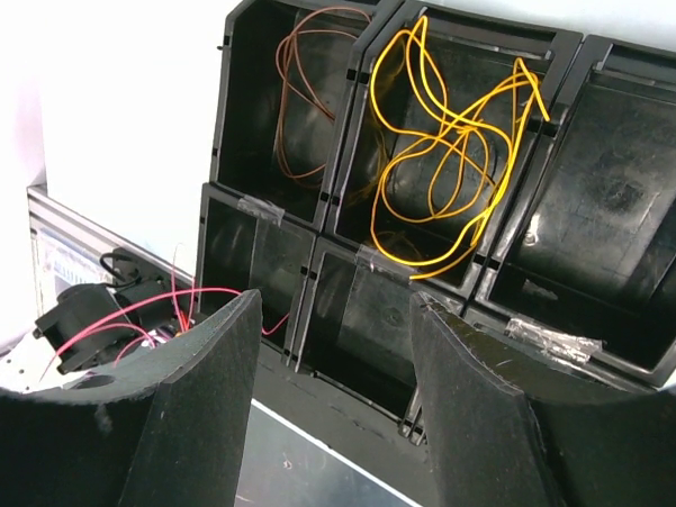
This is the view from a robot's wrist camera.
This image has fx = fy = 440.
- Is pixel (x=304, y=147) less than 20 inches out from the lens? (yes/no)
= Yes
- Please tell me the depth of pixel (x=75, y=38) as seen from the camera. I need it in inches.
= 21.0
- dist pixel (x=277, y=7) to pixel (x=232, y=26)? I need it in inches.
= 1.9
